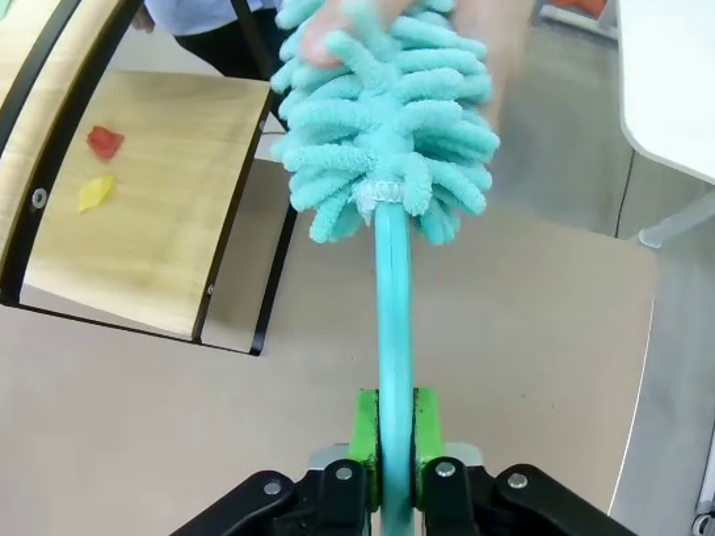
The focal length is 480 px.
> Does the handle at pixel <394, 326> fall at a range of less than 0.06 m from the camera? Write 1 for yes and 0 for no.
0
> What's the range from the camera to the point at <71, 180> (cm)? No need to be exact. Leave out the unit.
37
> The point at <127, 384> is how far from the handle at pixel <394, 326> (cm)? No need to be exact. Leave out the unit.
47
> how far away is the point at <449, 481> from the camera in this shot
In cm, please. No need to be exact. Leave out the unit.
10
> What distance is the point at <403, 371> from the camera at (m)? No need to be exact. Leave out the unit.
0.12
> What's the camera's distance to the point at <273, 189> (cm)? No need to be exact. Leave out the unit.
51
